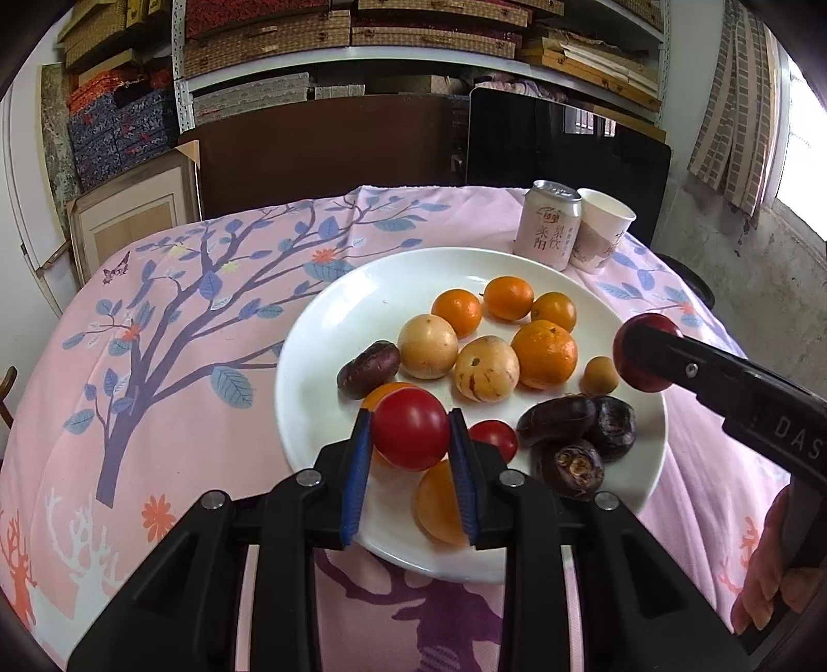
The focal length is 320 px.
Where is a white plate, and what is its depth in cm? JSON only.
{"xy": [331, 331], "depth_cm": 21.7}
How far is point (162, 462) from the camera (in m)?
0.154
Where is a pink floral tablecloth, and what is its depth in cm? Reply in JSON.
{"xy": [181, 336], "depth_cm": 22.9}
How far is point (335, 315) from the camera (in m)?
0.223
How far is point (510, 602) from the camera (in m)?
0.044
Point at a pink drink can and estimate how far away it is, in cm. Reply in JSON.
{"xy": [547, 224], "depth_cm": 28.1}
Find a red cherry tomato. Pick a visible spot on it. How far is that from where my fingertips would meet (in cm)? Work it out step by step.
Where the fingertips would meet: at (407, 423), depth ≈ 13.1 cm
Red cherry tomato: at (410, 426), depth ≈ 10.6 cm
Ahead = object depth − fingertip depth = 10.6 − 13.1 = -2.5 cm
Right of the fingertips ≈ 0.1 cm
Down from the fingertips ≈ -0.6 cm
Distance = √(ahead² + right² + down²) = √((-2.5)² + 0.1² + (-0.6)²) = 2.6 cm
